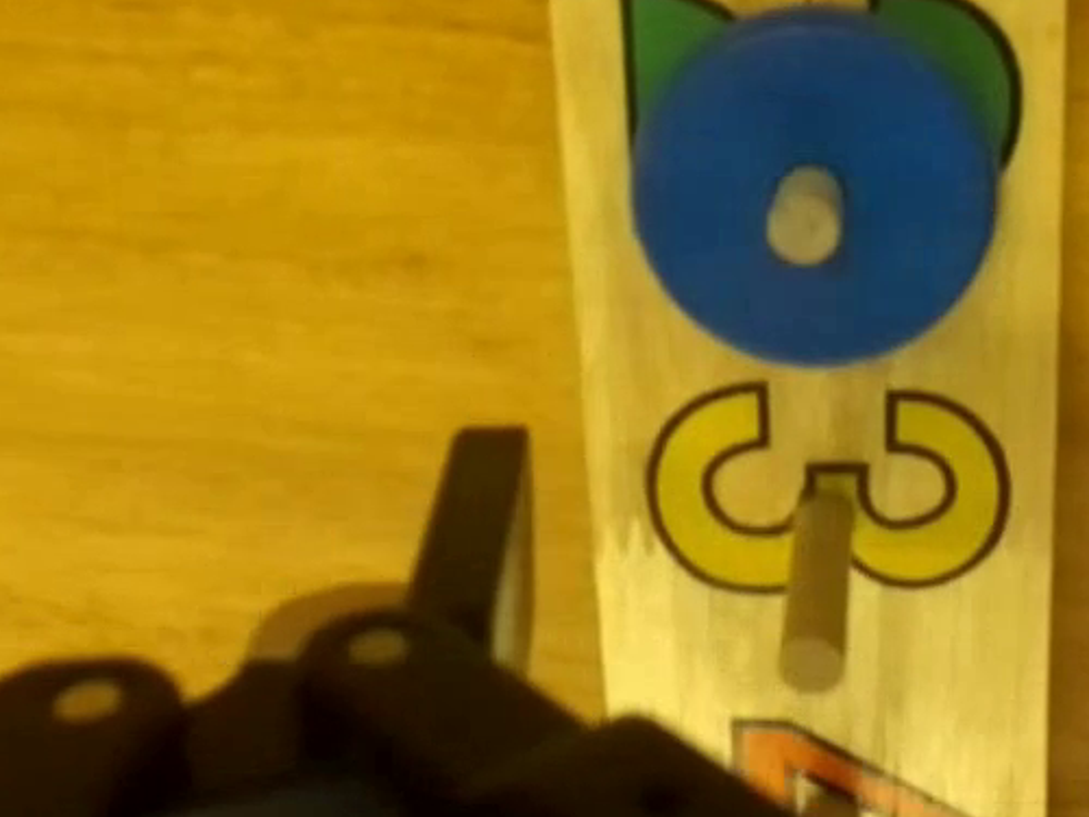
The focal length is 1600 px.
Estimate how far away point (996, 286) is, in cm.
18.3
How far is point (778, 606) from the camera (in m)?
0.200
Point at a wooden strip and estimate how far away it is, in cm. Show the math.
Position in the image: (830, 415)
Edges: (565, 176), (1061, 176)
Size in the image = 1061 − 565 = 496 px
Actual size ≈ 5.6 cm
Depth = focal length × actual size / size in the image = 1600 × 5.6 / 496 = 18.1 cm
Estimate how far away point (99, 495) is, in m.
0.208
